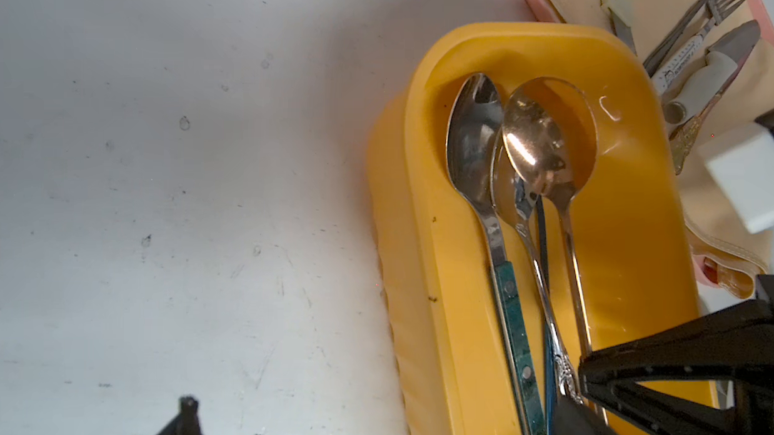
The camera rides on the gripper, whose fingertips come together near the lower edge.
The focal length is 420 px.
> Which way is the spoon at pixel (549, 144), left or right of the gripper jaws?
right
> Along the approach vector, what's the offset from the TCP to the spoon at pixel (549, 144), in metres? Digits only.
0.151
